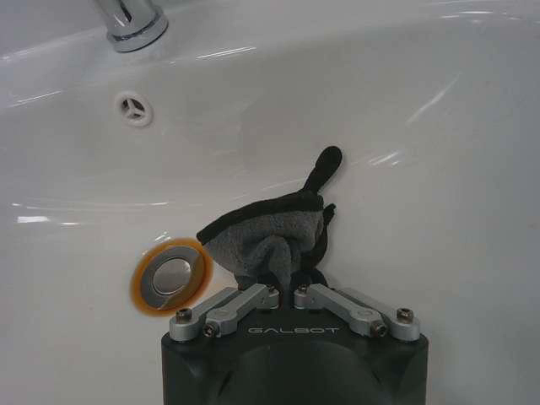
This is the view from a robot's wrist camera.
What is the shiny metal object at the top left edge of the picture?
A faucet
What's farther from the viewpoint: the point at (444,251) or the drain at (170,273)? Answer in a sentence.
The drain at (170,273) is deeper.
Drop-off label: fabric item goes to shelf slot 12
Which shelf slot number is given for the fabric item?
The fabric item goes to shelf slot 12.
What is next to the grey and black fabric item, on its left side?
A round metal drain with an orange ring around it is next to the fabric item.
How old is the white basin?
Can't tell from the photo
